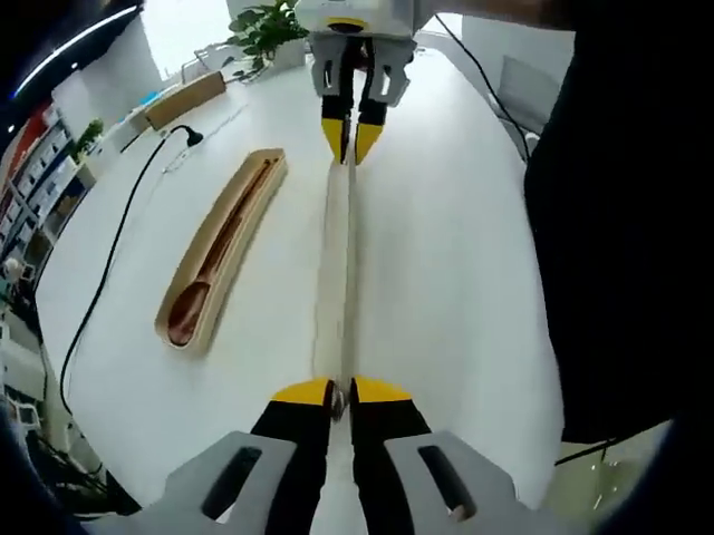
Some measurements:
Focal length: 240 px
**Judging from the image, how far is the table @ (446, 245) from the surface at (446, 312), in m? Format: JSON**
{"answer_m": 0.062}

**In terms of distance to the camera, which is greater: the table @ (446, 245) or the surface at (388, 149)? Format: JSON**
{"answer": "surface at (388, 149)"}

**how far away is the surface at (463, 417) from the camera in this shot
Give it in m. Format: JSON**
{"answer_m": 0.124}

**please estimate depth for the surface at (155, 327)
Give it in m. Format: JSON**
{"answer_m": 0.139}

